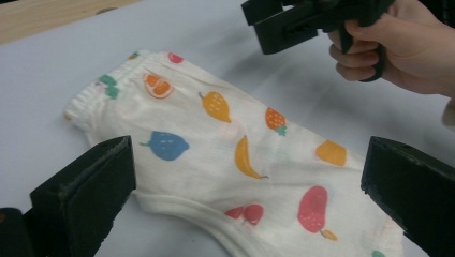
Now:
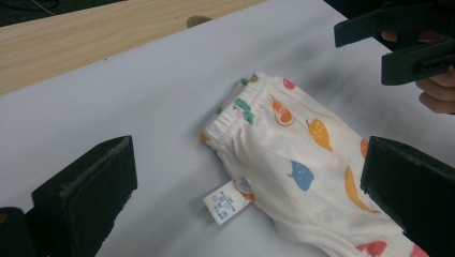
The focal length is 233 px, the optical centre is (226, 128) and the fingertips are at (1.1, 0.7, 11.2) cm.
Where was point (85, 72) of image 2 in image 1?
out of view
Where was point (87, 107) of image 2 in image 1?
out of view
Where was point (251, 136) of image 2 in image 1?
[109, 110]
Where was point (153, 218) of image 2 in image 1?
out of view
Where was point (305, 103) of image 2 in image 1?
[196, 76]
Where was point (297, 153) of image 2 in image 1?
[176, 125]
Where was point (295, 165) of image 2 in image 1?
[158, 135]
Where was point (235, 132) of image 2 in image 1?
[93, 107]
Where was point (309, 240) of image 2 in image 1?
[163, 210]
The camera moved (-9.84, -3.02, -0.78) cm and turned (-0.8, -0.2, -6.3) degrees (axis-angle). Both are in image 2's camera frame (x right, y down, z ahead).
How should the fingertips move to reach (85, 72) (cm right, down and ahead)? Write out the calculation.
Same point in image 1: out of view, so can't triangulate
Estimated depth ≈ 19.5 cm
Right of the camera = (x - centre x) × depth / focal length = (85 - 226) × 19.5 / 233 = -11.8 cm
Down from the camera = (y - centre y) × depth / focal length = (72 - 128) × 19.5 / 233 = -4.7 cm
Offset = (right, down, depth) - fingertips = (-11.8, -4.7, 19.5) - (1.1, 0.7, 11.2) = (-12.9, -5.4, 8.3) cm
If I closed now, would that point be between the fingertips? no
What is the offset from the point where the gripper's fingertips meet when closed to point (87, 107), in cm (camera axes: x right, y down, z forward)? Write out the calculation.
Same point in image 1: out of view, so can't triangulate
Estimated depth ≈ 17.8 cm
Right of the camera = (x - centre x) × depth / focal length = (87 - 226) × 17.8 / 233 = -10.6 cm
Down from the camera = (y - centre y) × depth / focal length = (107 - 128) × 17.8 / 233 = -1.6 cm
Offset = (right, down, depth) - fingertips = (-10.6, -1.6, 17.8) - (1.1, 0.7, 11.2) = (-11.7, -2.3, 6.6) cm
If I closed now, would that point be between the fingertips? no
